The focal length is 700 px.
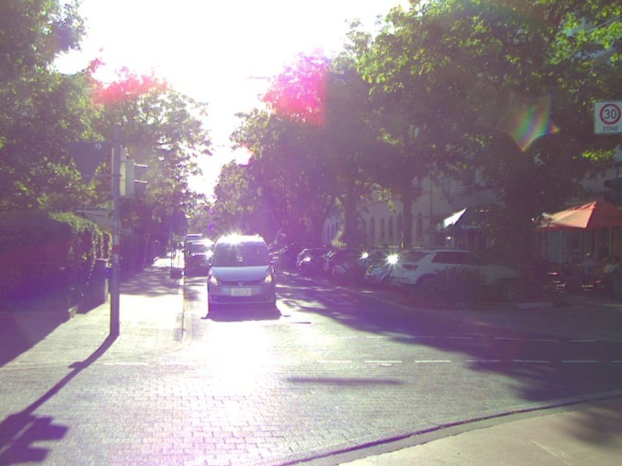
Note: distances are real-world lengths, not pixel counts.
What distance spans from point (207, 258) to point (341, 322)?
553 cm

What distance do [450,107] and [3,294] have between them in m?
13.8

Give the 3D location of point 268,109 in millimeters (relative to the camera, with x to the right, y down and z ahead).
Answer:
(-2479, -6575, 38927)

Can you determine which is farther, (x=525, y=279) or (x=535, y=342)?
(x=525, y=279)

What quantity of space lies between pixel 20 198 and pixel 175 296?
5076 mm

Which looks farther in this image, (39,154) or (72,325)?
(39,154)

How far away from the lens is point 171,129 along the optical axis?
4999 centimetres

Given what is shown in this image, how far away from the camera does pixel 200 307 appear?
57.2 feet

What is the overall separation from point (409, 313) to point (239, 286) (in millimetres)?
4030

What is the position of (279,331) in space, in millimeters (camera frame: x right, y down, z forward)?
(-609, 1719, 12710)

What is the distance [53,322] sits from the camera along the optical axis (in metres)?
12.3

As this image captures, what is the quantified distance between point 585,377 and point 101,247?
13115mm

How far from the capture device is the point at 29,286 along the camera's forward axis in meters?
12.5

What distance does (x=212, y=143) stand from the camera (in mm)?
53962

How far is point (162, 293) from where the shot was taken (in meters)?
19.9

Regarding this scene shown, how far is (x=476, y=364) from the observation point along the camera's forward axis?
30.5ft

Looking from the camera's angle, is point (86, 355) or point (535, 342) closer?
point (86, 355)

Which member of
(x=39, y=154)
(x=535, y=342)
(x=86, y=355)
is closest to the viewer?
(x=86, y=355)

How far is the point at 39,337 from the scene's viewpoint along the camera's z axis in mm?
10661

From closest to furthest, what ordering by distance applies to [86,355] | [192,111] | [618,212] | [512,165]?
[86,355], [512,165], [618,212], [192,111]

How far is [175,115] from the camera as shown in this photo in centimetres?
4923

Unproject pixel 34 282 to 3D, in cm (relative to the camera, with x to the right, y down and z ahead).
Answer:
(-518, 89, 1249)

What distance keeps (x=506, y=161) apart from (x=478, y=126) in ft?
4.12
